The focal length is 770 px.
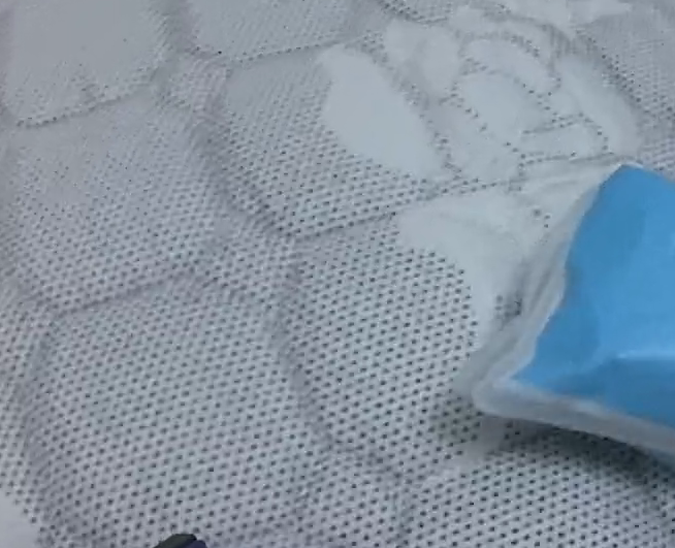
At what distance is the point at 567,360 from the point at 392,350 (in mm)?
52

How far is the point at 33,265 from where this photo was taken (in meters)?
0.21

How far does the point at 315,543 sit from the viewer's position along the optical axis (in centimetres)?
17.4

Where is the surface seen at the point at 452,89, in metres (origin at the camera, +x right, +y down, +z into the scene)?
(0.036, -0.060, 0.243)

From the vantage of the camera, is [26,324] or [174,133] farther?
[174,133]

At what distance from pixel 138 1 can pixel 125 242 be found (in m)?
0.10

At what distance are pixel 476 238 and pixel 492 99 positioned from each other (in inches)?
2.16

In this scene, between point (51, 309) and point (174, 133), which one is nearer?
point (51, 309)

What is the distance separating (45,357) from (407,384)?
9.5cm

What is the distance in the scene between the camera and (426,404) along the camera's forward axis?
7.49 inches

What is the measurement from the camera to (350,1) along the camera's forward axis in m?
0.27

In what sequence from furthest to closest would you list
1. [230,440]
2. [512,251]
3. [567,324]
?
[512,251]
[230,440]
[567,324]

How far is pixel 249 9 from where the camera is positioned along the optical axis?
262mm

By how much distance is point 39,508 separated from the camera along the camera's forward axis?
17.2 centimetres

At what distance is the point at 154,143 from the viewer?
9.06 inches

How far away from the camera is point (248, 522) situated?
0.575 feet

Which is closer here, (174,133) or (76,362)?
(76,362)

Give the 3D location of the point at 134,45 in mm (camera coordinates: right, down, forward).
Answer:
(-71, -78, 252)

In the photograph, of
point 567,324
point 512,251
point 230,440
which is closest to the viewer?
point 567,324

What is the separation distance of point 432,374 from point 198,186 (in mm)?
87

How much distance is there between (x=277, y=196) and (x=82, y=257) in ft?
0.19

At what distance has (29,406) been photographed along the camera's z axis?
0.19m

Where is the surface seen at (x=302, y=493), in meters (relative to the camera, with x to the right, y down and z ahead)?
(-0.009, 0.052, 0.181)
